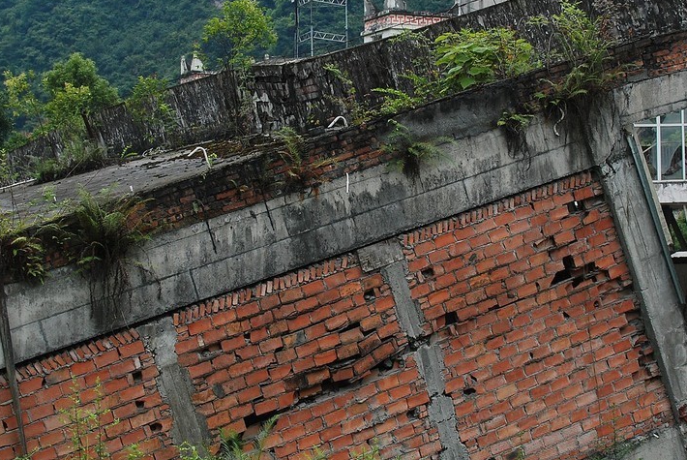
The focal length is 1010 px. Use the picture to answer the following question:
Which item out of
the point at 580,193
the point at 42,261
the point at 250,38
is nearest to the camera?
the point at 42,261

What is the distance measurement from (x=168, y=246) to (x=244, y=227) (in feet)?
1.81

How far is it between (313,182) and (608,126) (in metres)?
2.52

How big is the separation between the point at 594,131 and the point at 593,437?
7.96 ft

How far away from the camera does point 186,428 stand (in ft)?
23.5

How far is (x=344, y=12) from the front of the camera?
122ft

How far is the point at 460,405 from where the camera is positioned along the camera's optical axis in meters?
7.68

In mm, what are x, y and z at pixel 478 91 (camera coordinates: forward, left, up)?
(7811, -1044, 1070)

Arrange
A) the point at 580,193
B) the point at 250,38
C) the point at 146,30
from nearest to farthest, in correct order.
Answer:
1. the point at 580,193
2. the point at 250,38
3. the point at 146,30

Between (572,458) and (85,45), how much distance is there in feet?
112

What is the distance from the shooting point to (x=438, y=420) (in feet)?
25.0

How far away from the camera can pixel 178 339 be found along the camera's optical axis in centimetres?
715

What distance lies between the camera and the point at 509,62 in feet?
26.4

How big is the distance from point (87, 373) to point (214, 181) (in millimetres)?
1581

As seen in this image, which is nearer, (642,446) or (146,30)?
(642,446)

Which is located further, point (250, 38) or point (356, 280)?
point (250, 38)

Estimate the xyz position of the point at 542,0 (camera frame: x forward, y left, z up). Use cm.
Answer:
(890, -176, 203)

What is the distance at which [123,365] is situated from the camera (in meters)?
7.04

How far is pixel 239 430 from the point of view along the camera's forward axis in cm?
727

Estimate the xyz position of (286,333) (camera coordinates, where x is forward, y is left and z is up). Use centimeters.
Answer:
(738, 41, -75)

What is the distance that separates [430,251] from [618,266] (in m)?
1.64

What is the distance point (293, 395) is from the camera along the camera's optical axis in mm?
7404
